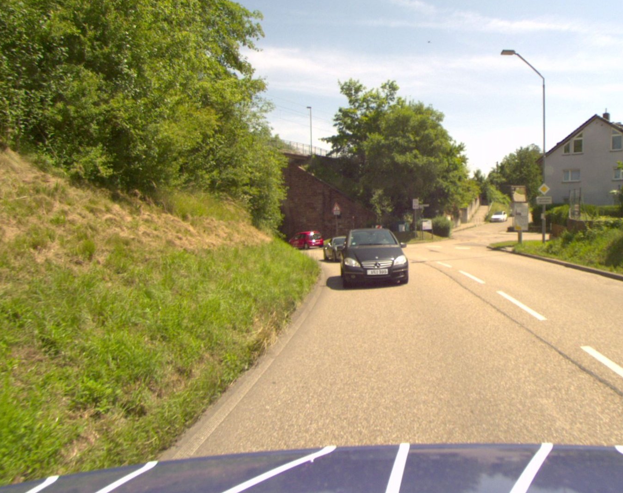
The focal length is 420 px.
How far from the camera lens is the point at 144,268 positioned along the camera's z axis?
21.0ft

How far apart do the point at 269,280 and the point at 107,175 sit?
11.6 ft

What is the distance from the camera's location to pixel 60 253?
571 cm

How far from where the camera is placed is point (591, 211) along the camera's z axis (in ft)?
56.4

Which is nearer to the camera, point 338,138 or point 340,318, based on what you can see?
point 340,318

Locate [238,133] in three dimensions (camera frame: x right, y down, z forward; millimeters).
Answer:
(-2403, -4098, 16064)

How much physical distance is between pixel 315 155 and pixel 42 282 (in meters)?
40.5

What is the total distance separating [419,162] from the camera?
3211cm

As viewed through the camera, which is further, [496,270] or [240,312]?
[496,270]

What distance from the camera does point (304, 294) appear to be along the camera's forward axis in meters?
10.3

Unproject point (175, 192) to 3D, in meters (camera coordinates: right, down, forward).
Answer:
(-3.33, -1.44, 12.10)

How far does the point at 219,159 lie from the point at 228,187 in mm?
2001

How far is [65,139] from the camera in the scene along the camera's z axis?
26.7 feet

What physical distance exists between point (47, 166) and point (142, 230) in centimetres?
159

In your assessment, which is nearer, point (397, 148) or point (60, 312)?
point (60, 312)

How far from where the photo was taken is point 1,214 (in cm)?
586

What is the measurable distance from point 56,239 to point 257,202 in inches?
510

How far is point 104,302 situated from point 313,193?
38.6m

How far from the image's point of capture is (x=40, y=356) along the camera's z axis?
3.89 metres

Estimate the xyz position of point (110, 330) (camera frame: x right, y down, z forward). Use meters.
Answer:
(-1.84, 0.80, 4.65)

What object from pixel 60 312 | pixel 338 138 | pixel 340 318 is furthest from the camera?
pixel 338 138

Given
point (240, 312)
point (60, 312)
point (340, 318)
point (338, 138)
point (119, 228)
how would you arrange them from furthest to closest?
point (338, 138) → point (340, 318) → point (119, 228) → point (240, 312) → point (60, 312)

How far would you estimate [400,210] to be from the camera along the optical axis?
42.8 m
